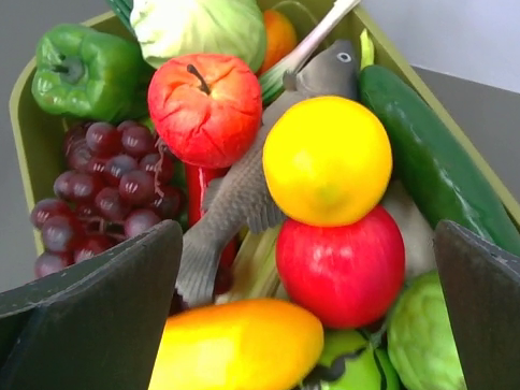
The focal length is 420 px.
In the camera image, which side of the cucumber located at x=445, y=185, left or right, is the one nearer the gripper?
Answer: Left
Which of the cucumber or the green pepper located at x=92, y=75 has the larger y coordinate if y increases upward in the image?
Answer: The green pepper
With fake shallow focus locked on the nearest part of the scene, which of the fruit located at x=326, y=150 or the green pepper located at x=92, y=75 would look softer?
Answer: The green pepper
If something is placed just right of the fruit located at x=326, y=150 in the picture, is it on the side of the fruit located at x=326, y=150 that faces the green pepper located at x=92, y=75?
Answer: No
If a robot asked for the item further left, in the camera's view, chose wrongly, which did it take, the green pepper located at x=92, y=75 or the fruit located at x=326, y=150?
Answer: The fruit
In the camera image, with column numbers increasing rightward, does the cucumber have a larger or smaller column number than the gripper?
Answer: Larger
